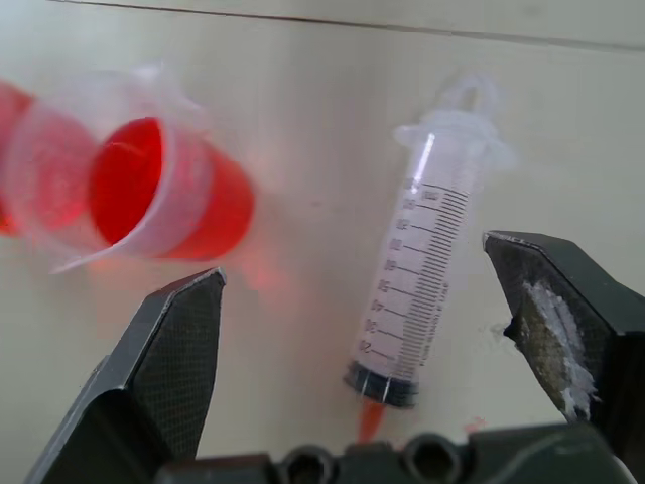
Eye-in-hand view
What's the z-distance of the spot at pixel (x=143, y=398) from the camera? Write numbers in words. six centimetres
depth from camera for the spot at pixel (x=327, y=398)
Write numbers in words. twenty centimetres
How far away from the viewer does the spot at pixel (x=615, y=51) sit? Write numbers in words. twenty-one centimetres
what depth is the spot at pixel (x=347, y=46) at
Write numbers in words. twenty-four centimetres
Could you check if the spot at pixel (x=555, y=33) is closer to the camera than 40 centimetres? yes
Can you tell how far the spot at pixel (x=623, y=455) is from the camera? Write numbers in words. six centimetres
Depth reading at the spot at pixel (x=104, y=144)? Write numbers in words. nineteen centimetres
